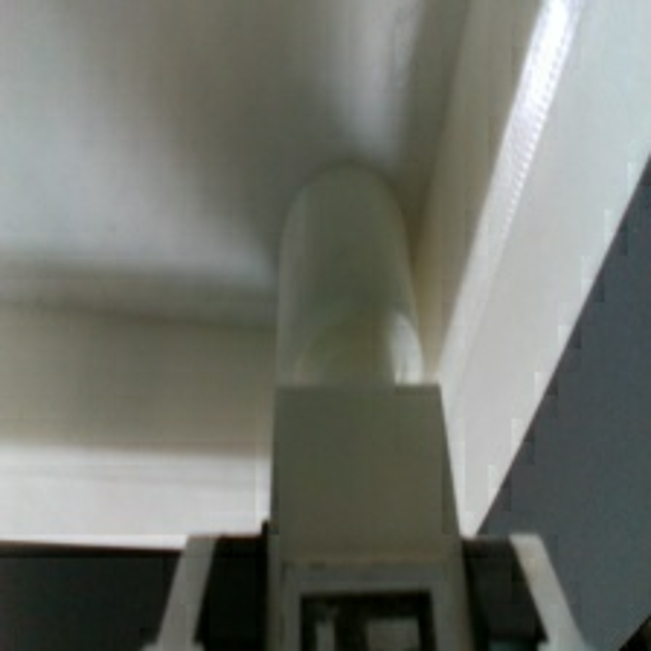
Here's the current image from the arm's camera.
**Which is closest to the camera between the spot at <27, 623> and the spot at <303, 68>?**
The spot at <303, 68>.

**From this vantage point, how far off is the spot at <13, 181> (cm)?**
10.8 centimetres.

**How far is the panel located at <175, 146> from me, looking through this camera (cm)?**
10.6 centimetres.

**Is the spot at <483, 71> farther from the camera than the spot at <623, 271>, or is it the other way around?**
The spot at <623, 271>.

